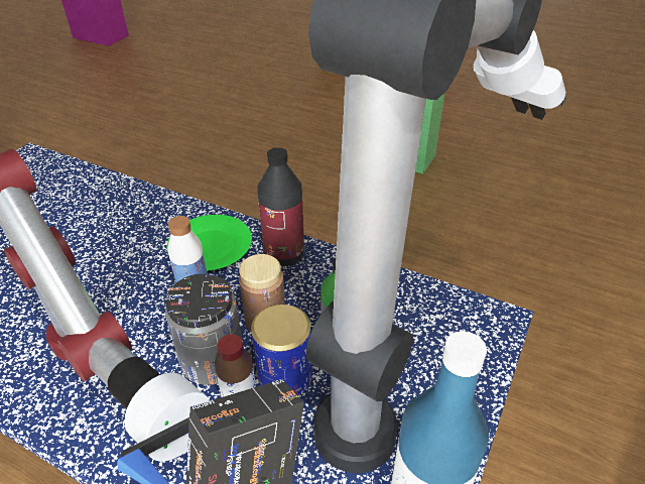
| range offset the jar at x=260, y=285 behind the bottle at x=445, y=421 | 0.282 m. |
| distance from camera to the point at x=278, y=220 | 0.860 m. |
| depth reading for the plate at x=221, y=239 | 0.971 m. |
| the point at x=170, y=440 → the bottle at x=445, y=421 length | 0.267 m. |
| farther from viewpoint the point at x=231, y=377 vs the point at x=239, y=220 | The point at x=239, y=220. |
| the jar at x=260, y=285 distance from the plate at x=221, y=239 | 0.253 m. |
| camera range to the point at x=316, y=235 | 2.063 m. |
